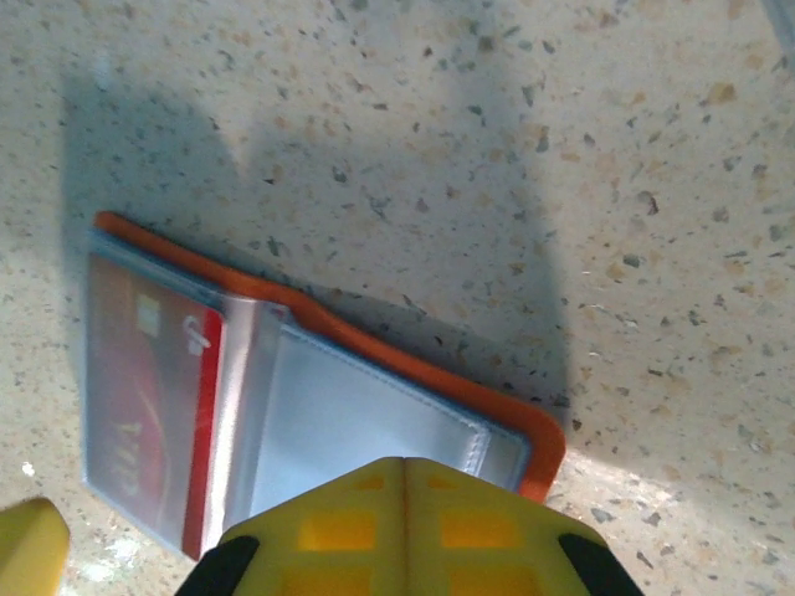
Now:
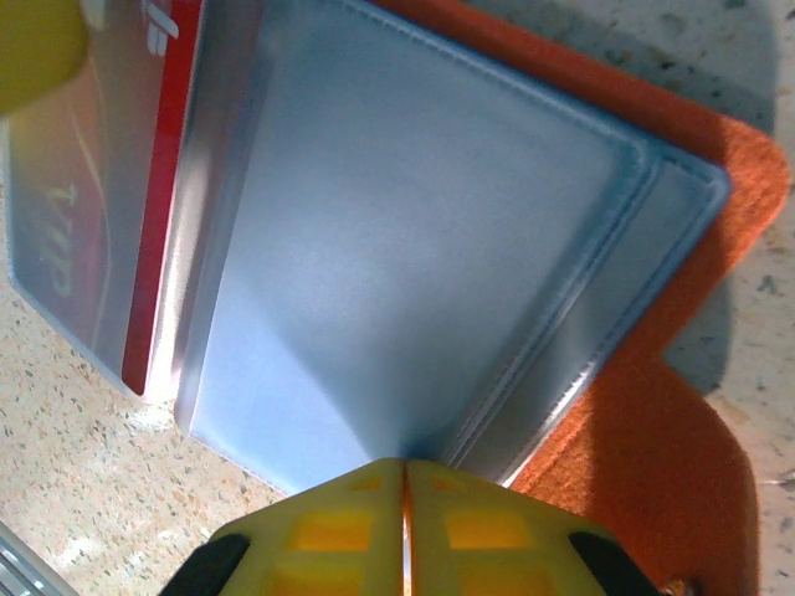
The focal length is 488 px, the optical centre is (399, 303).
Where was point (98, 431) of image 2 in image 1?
[99, 537]
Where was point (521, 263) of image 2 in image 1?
hidden
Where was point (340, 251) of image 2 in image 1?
[296, 468]
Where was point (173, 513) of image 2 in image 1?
out of view
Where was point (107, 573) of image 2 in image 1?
out of view
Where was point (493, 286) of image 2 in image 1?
hidden
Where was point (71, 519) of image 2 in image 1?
out of view
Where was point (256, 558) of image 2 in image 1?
on the gripper
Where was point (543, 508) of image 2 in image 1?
on the gripper
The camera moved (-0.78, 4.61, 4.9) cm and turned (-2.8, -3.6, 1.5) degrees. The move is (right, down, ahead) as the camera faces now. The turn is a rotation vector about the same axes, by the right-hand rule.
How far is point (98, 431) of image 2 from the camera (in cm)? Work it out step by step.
Match in image 1: (99, 537)
Lens distortion: small
With the camera's turn undone = (99, 537) rotated by (2.8, 3.6, -1.5) degrees = (151, 508)
Parallax in y = 508 − 431 = 77 px
Pixels from centre = 508 − 303 = 205 px
Depth = (focal length × move down − pixels from centre × move ahead) ÷ parallax = (488 × 4.61 − 205 × 4.9) ÷ 77 = (2249.68 − 1004.5) ÷ 77 = 1245.18 ÷ 77 = 16.2 cm
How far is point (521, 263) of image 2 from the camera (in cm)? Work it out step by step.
Match in image 1: hidden, so can't triangulate
Depth ≈ 7.0 cm
